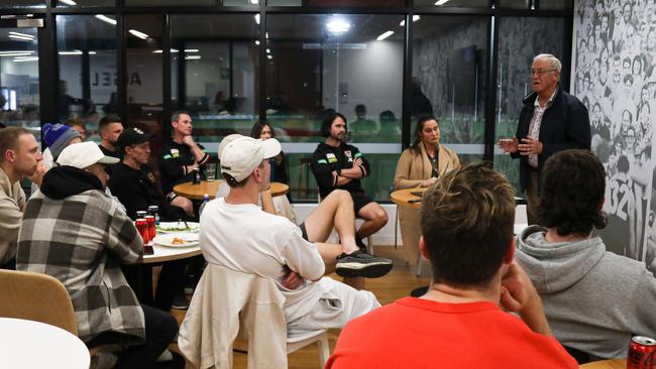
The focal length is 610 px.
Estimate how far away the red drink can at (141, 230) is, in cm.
311.3
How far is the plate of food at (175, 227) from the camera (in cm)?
348.2
